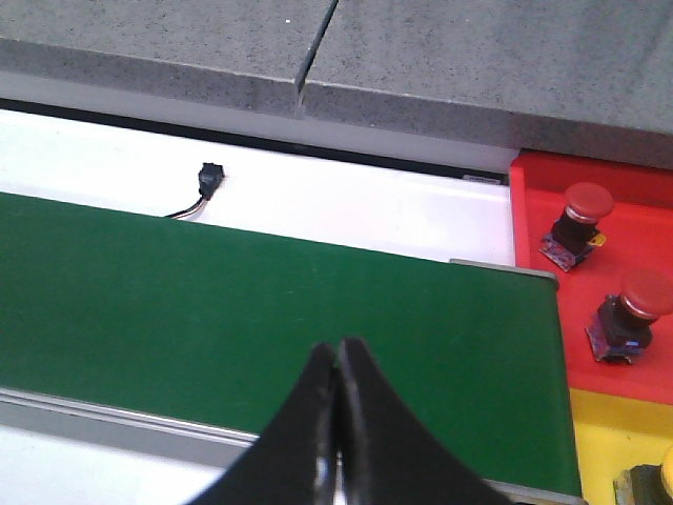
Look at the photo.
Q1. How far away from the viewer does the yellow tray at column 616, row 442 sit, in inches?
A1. Approximately 14.5 inches.

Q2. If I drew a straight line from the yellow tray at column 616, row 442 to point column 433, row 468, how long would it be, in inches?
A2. Approximately 14.7 inches.

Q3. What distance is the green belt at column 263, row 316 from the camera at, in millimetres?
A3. Approximately 346 millimetres.

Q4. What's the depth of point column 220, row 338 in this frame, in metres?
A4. Approximately 0.334 metres.

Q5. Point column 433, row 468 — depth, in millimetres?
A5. Approximately 66 millimetres.

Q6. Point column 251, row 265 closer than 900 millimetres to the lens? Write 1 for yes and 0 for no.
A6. 1

